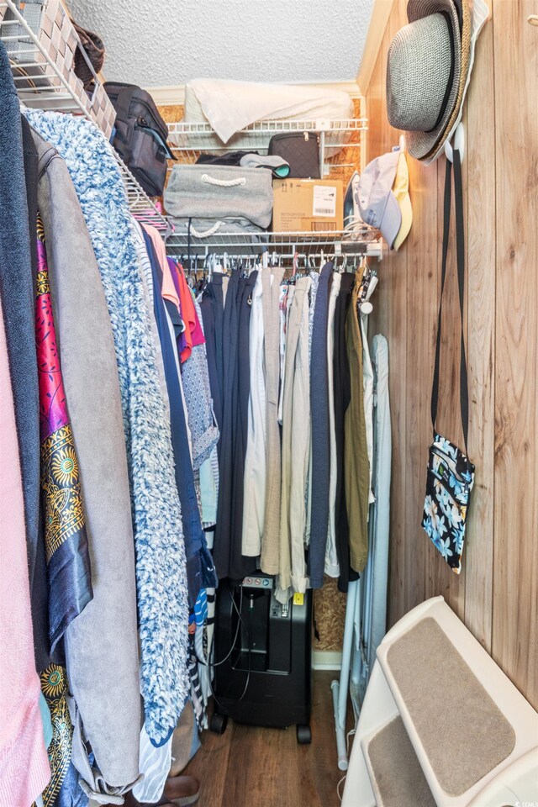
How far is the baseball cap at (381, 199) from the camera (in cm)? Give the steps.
Edge pixels: (387, 153), (389, 248)
Actual size: about 28.3 cm
Size in the image = sqrt((389 - 387)^2 + (248 - 153)^2) = 95 px
Focal length: about 400 px
Depth = focal length * actual size / size in the image = 400 * 28.3 / 95 = 119.2 cm
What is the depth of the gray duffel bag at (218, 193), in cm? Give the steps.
Edge pixels: (164, 191), (273, 200)
Actual size: about 40.0 cm
Size in the image = sqrt((273 - 164)^2 + (200 - 191)^2) = 109 px
Depth = focal length * actual size / size in the image = 400 * 40.0 / 109 = 146.8 cm
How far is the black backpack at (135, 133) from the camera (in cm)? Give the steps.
Edge pixels: (128, 83), (153, 198)
Actual size: about 37.4 cm
Size in the image = sqrt((153 - 128)^2 + (198 - 83)^2) = 118 px
Depth = focal length * actual size / size in the image = 400 * 37.4 / 118 = 126.8 cm
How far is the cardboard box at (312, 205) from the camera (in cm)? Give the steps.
Edge pixels: (273, 205), (343, 205)
Actual size: about 26.2 cm
Size in the image = 343 - 273 = 70 px
Depth = focal length * actual size / size in the image = 400 * 26.2 / 70 = 149.7 cm
